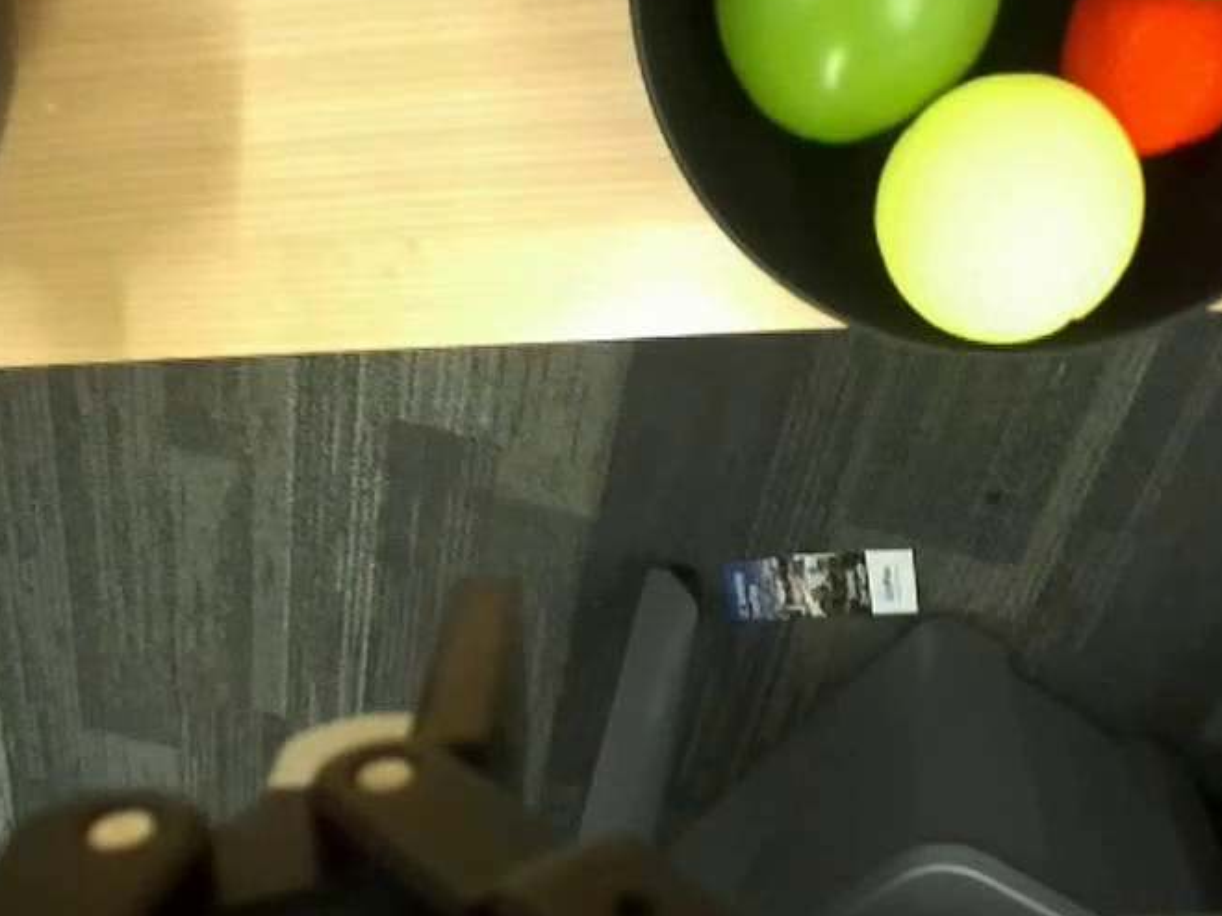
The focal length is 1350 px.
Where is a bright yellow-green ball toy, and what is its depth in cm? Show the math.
Position in the image: (1009, 204)
Edges: (912, 306), (1106, 112)
Apparent span = sqrt((1106 - 912)**2 + (306 - 112)**2) = 274 px
Real span ~ 5.9 cm
Depth = focal length * real span / apparent span = 1350 * 5.9 / 274 = 29.1 cm
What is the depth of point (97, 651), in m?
1.728
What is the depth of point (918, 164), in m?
0.302
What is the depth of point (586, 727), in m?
1.673
